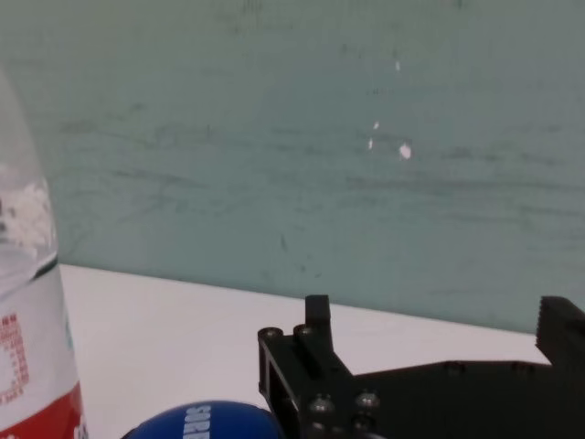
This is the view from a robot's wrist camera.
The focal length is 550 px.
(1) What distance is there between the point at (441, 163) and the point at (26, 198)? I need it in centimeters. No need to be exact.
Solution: Approximately 29cm
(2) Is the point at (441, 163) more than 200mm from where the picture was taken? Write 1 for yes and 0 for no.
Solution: 1
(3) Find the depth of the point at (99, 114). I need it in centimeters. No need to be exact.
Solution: Approximately 52cm
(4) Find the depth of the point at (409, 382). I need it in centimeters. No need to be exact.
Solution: Approximately 12cm
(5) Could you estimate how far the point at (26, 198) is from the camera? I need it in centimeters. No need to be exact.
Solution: Approximately 14cm
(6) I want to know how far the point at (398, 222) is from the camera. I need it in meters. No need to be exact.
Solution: Approximately 0.41m
